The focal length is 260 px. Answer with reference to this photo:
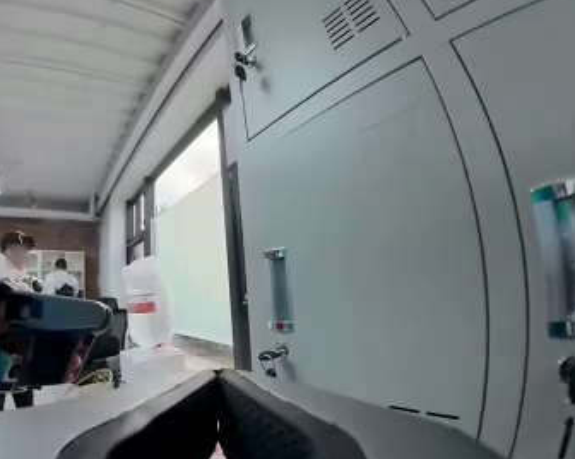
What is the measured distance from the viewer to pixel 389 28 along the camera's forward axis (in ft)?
0.800

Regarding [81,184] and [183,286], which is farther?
[81,184]

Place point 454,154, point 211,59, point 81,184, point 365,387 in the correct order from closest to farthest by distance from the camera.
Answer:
point 454,154 < point 365,387 < point 211,59 < point 81,184

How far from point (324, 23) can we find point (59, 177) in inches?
162.39

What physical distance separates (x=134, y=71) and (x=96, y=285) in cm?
357.7

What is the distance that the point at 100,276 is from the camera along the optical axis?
3.538 meters

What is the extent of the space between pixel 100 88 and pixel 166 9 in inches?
37.55

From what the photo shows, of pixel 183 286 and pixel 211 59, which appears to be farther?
pixel 183 286

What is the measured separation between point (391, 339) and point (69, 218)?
4922mm

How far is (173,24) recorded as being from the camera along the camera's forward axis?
1392mm

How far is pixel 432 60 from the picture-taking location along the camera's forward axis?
0.713ft

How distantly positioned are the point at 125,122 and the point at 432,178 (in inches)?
112.58

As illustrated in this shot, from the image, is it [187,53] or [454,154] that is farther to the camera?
[187,53]

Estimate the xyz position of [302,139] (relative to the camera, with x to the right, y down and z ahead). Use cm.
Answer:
(2.1, -11.3, 32.4)

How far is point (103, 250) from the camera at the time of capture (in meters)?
3.446

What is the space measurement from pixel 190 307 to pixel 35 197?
358.8cm

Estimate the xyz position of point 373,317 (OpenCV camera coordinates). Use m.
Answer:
(0.086, 0.083, 0.246)

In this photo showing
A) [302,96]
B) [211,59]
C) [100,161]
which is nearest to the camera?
[302,96]

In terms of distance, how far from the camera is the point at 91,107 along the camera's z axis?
1833mm

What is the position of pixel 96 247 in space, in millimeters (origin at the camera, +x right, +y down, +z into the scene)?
(-3275, 290, 3665)

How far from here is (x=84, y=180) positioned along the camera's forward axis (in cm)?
306.4

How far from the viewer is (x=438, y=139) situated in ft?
0.712

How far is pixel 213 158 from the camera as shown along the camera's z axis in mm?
1966
